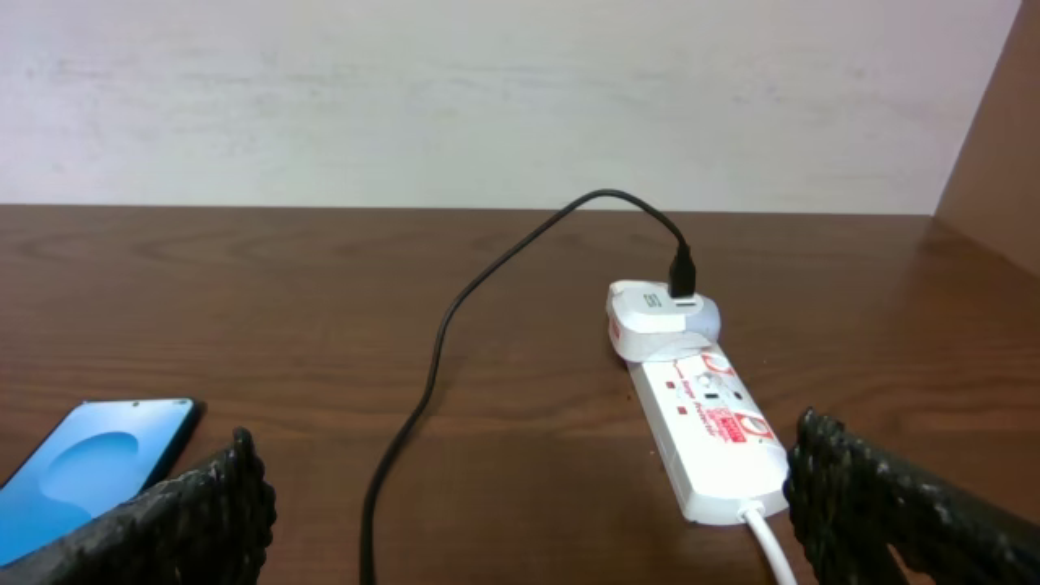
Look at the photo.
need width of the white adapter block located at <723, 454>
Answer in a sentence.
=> The real-world width of the white adapter block located at <723, 454> is close to 6.4 centimetres.
